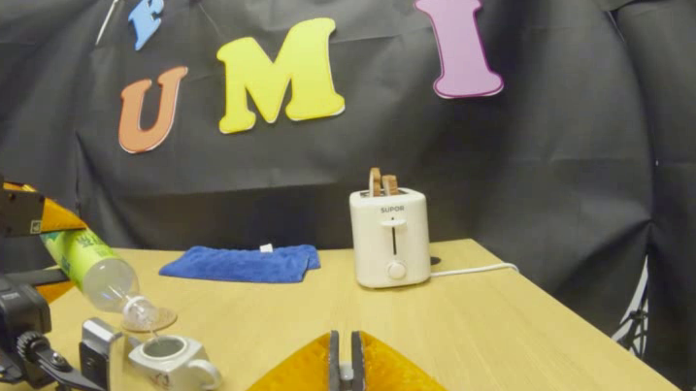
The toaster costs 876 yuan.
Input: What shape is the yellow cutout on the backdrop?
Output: A letter M
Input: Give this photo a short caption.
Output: Robot gripper tipping a bottle over a mug
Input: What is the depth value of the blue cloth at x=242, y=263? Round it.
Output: 0.62 m
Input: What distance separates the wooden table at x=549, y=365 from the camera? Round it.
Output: 0.19 m
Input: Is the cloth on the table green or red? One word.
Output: Blue
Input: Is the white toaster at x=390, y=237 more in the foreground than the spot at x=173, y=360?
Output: Nope
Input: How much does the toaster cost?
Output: The toaster costs 876 yuan.
